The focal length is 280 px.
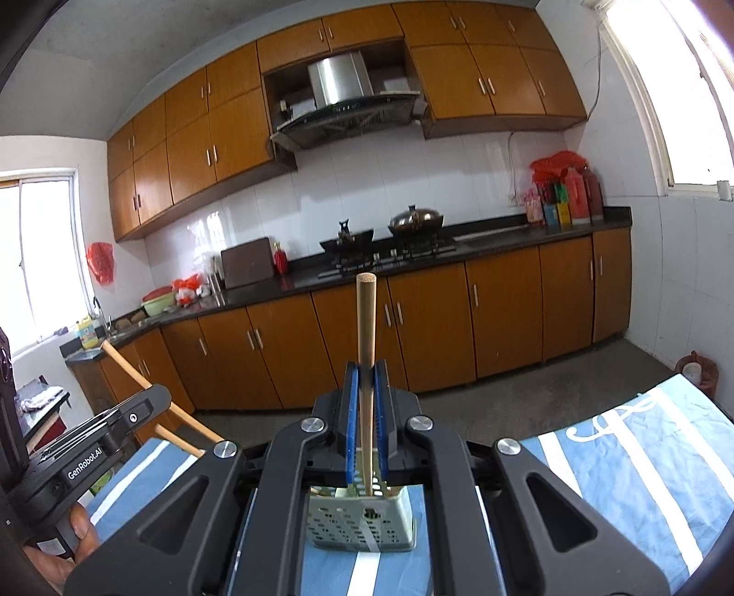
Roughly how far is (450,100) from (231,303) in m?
1.670

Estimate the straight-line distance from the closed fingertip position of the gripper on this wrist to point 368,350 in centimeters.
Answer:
2.1

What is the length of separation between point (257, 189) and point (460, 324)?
64.31 inches

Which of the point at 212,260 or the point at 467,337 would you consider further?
the point at 212,260

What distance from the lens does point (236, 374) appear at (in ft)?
5.113

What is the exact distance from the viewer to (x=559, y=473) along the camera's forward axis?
266 mm

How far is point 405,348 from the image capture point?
1424mm

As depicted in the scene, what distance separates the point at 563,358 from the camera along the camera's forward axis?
4.648 feet

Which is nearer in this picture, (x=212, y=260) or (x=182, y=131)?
(x=182, y=131)

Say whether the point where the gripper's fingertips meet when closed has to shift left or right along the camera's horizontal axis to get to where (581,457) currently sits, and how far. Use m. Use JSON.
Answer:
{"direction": "right", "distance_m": 0.311}

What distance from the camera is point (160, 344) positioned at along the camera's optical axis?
152.4cm

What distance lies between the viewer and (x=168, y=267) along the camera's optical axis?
206.3 cm

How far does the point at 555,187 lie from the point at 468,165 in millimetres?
628

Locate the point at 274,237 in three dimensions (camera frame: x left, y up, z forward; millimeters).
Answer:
(658, 426, 1911)

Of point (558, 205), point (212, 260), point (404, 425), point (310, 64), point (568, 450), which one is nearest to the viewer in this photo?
point (404, 425)

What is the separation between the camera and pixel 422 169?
1.712 metres

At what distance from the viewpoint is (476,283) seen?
51.36 inches

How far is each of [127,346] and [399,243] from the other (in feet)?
5.784

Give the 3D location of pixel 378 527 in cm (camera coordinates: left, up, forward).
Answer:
(-1.2, -23.6, 22.0)

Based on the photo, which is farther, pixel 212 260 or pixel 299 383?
pixel 212 260

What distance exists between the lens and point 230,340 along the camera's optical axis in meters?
1.499

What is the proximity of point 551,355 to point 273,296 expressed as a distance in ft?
5.204

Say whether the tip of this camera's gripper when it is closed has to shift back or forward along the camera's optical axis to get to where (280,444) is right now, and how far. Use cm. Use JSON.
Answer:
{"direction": "back", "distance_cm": 6.1}

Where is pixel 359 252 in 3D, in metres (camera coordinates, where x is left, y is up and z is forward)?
(0.041, 0.250, 1.573)

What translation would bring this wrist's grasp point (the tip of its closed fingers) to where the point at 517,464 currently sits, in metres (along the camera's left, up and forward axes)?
(-0.039, -0.007, -0.072)

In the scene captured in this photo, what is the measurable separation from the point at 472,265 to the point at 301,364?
1.028 meters

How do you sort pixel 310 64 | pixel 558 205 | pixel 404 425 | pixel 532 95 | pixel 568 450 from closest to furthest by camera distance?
pixel 404 425 → pixel 568 450 → pixel 532 95 → pixel 310 64 → pixel 558 205
